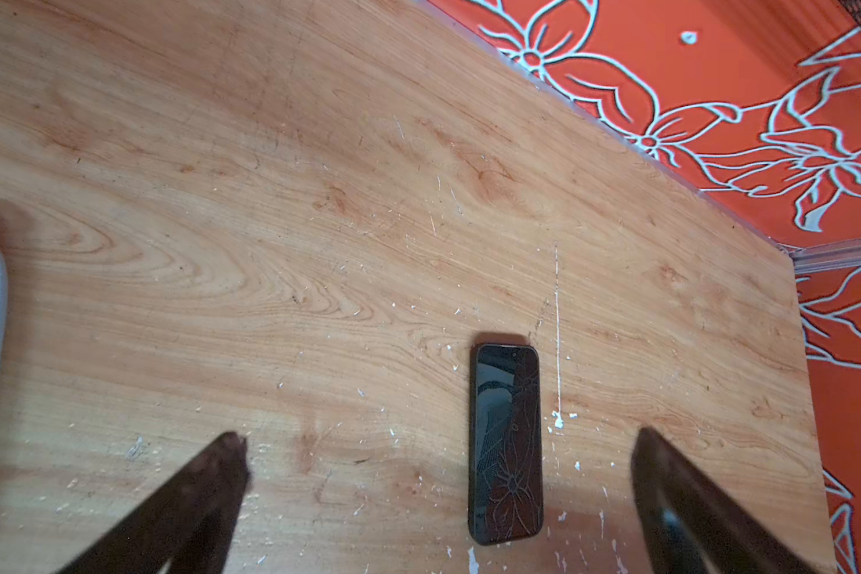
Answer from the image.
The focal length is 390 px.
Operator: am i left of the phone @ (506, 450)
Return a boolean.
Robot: True
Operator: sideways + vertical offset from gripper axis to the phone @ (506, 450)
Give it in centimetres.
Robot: right: 6.8 and down: 23.0
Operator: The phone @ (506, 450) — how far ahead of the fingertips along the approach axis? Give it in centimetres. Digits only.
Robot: 16.3
